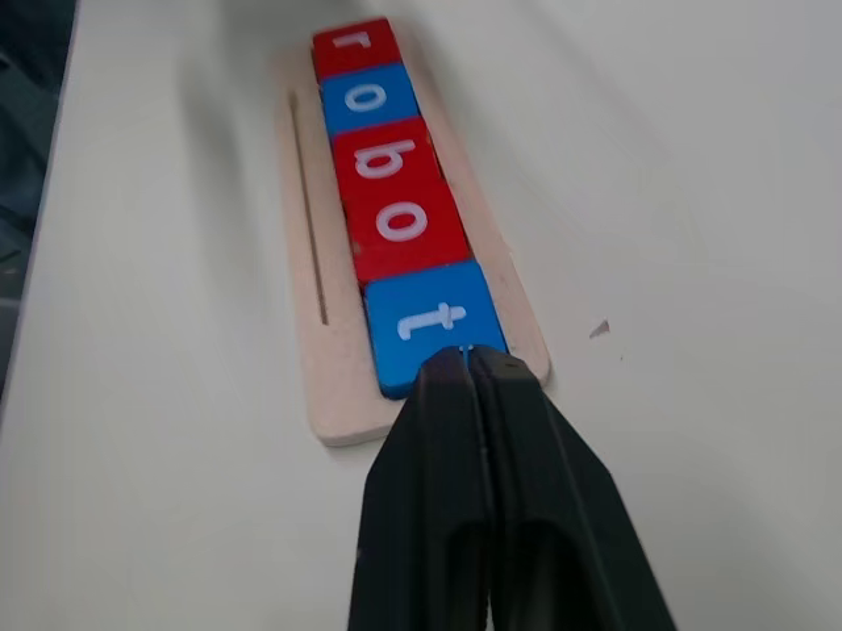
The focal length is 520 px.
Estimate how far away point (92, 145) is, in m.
0.203
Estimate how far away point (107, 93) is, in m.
0.218
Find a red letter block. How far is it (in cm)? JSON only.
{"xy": [404, 230], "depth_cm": 15.2}
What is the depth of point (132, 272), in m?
0.167
